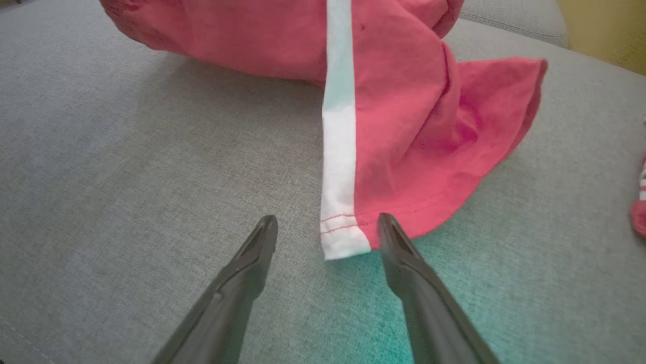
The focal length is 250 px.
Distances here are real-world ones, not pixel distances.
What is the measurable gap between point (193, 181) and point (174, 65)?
11.4 cm

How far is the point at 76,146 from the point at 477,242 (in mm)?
238

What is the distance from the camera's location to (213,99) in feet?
0.547

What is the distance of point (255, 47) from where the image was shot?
0.446 ft

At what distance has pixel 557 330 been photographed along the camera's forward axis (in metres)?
0.102

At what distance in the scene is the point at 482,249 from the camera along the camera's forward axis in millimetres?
118

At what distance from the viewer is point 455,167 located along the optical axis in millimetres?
126

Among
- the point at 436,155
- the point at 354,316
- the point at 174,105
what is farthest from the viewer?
the point at 174,105

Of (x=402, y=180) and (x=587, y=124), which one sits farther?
(x=587, y=124)

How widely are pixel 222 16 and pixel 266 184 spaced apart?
0.092m

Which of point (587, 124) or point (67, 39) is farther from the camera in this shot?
point (67, 39)

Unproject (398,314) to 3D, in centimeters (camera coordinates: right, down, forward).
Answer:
(3.2, 4.8, 10.6)

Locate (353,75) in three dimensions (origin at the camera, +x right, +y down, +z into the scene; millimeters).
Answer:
(15, -63, 124)

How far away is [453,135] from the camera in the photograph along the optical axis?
0.430 feet

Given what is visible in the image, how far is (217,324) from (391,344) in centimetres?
7.2

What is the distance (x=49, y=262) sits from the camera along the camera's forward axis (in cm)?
12.1

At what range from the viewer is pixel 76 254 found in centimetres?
12.2

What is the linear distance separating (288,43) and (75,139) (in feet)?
0.484

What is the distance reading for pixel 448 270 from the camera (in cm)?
11.3

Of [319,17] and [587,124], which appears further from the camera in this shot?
[587,124]

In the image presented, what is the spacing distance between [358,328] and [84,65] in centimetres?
27.9

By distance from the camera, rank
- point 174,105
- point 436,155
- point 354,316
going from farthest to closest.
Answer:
point 174,105
point 436,155
point 354,316

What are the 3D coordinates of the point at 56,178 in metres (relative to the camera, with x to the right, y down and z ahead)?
(-0.158, -0.014, 0.141)
